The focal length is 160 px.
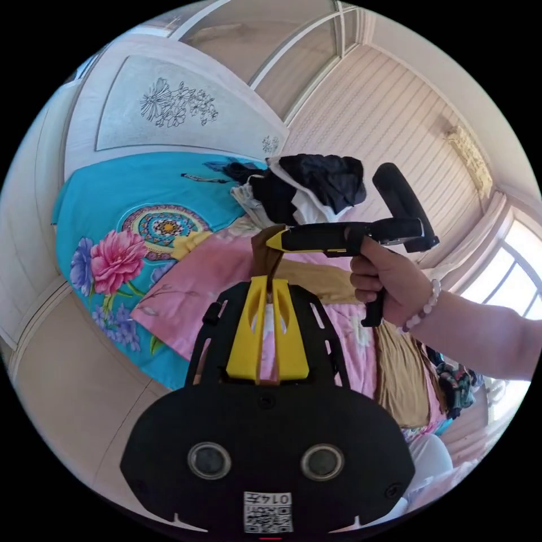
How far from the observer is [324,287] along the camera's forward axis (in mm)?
375

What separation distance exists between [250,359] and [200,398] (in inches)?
1.07

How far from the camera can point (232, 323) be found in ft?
0.264

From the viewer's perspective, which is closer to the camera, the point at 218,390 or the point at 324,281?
the point at 218,390

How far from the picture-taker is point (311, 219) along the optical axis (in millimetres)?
335

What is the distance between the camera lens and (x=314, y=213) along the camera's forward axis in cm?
33.4

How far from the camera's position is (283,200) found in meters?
0.357

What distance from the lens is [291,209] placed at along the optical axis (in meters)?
0.354

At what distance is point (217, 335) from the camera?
7.4cm

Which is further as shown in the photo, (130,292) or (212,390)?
(130,292)

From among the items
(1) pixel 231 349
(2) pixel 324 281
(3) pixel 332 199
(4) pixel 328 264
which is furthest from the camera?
(4) pixel 328 264

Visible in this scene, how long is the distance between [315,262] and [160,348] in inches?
16.62

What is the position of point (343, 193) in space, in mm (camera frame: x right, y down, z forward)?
(175, -208, 343)

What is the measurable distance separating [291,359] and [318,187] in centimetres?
35.8

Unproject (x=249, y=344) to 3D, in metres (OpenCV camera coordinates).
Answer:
(-0.011, 0.032, 0.071)

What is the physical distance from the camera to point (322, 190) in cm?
31.6

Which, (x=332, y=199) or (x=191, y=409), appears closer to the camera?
(x=191, y=409)

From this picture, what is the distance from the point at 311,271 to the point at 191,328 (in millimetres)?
303

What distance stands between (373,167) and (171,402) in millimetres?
2288

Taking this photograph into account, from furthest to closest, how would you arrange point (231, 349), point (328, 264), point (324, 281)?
point (328, 264) > point (324, 281) > point (231, 349)

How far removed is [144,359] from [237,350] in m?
0.187

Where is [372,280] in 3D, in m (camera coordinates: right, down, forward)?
(0.103, 0.004, 0.146)

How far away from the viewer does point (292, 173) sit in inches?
12.77
